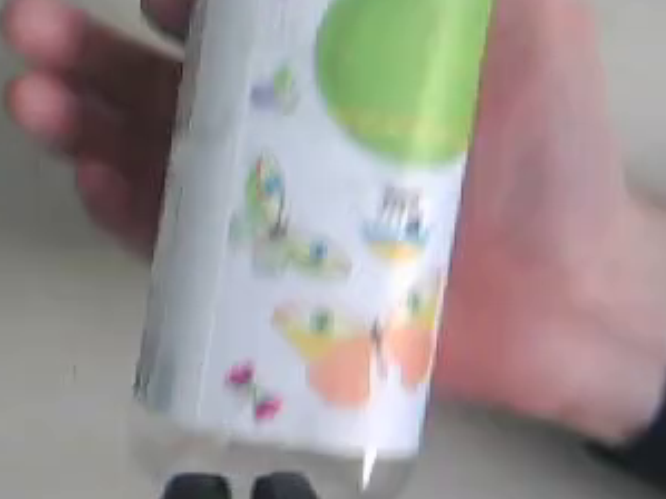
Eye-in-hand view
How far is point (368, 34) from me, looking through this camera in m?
0.183 meters
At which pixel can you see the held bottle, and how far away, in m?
(328, 139), 0.184 meters
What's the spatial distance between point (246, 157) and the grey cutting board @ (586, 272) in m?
I can't answer that: there isn't a grey cutting board in the photo.
